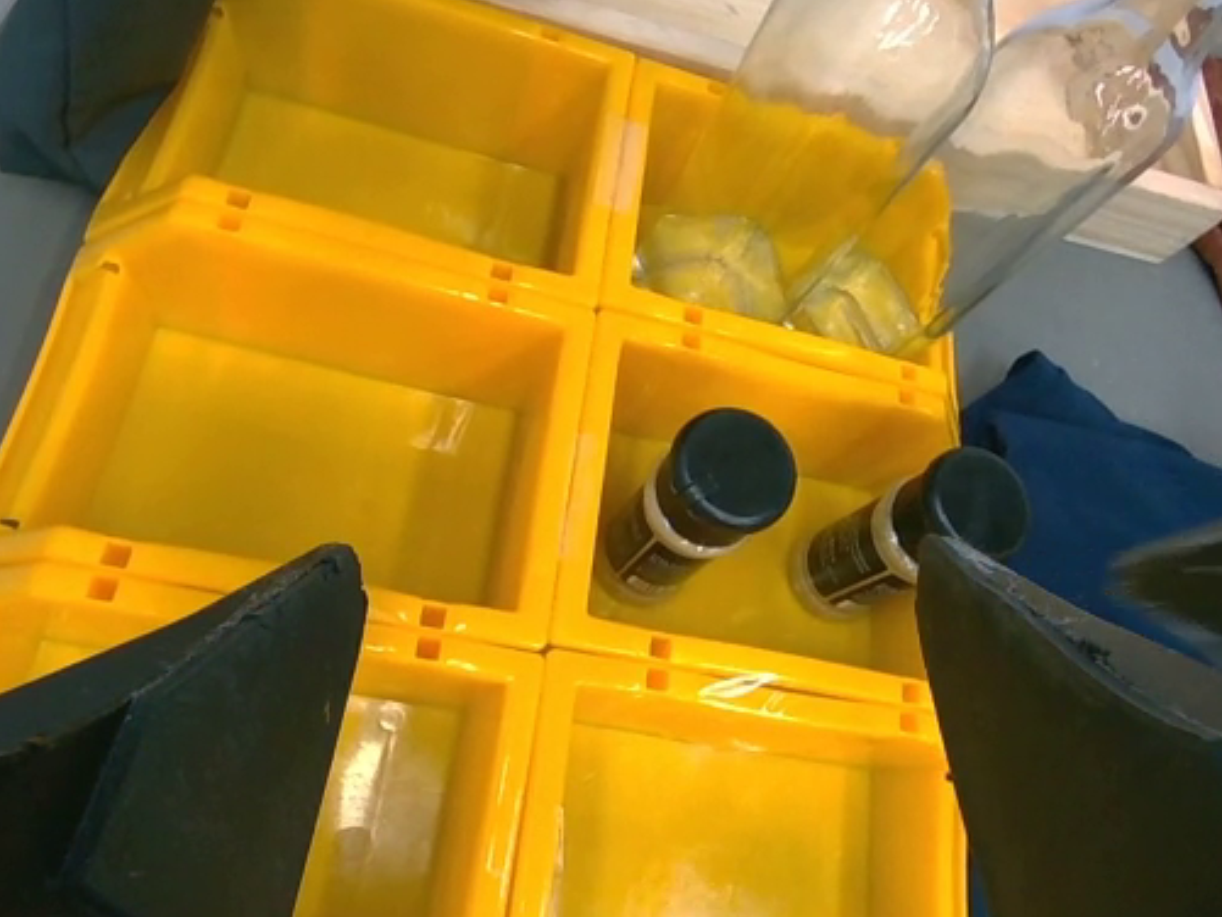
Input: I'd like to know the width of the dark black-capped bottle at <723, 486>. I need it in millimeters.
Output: ~34 millimeters
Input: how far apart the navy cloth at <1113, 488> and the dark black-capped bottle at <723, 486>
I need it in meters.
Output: ~0.246 meters
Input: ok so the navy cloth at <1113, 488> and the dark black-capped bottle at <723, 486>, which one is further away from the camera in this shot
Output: the navy cloth
